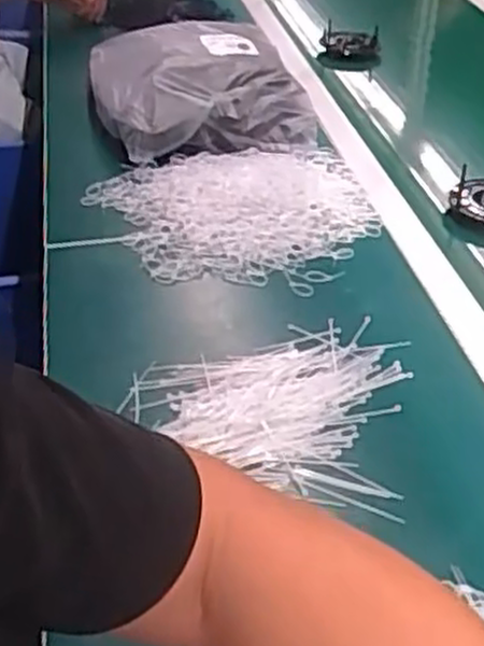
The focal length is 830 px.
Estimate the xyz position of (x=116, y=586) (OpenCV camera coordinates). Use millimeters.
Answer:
(-48, 102, 342)

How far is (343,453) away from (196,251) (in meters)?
0.288

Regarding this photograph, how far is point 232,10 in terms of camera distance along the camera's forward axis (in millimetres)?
1400

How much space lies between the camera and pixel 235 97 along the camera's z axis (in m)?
0.972

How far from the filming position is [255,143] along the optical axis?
981 mm

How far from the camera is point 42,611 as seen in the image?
343mm

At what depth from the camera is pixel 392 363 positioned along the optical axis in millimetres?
690

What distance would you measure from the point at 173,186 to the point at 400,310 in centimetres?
29.6

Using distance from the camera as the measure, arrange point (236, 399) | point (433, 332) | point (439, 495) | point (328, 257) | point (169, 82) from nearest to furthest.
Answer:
1. point (439, 495)
2. point (236, 399)
3. point (433, 332)
4. point (328, 257)
5. point (169, 82)

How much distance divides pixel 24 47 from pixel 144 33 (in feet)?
2.001

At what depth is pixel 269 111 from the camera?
986mm

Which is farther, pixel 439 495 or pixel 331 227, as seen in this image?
pixel 331 227

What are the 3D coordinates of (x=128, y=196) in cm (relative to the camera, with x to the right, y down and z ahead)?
(-12.1, -13.6, 90.2)

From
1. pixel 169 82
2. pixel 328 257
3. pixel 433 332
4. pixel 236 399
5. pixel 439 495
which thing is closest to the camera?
pixel 439 495

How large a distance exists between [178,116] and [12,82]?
66.7 cm

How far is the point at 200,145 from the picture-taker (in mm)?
994

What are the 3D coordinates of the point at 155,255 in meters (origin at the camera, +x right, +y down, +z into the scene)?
(-0.083, -0.066, 0.815)

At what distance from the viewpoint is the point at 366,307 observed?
2.492 ft

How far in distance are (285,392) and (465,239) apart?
13.62 inches

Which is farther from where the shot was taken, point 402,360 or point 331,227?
point 331,227

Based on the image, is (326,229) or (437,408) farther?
(326,229)

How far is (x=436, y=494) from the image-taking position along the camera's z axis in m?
0.584

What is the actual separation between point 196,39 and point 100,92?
154 millimetres
